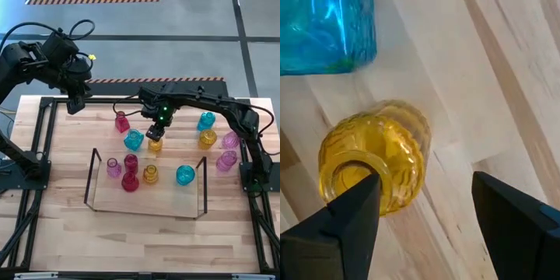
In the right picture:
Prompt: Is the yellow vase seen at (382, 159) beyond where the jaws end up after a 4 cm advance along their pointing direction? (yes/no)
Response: no

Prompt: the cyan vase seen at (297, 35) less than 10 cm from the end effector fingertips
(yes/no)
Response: yes

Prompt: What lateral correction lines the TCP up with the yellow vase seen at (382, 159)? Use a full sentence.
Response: The arm's lateral step to align the jaws with the yellow vase seen at (382, 159) is 2.1 cm left.

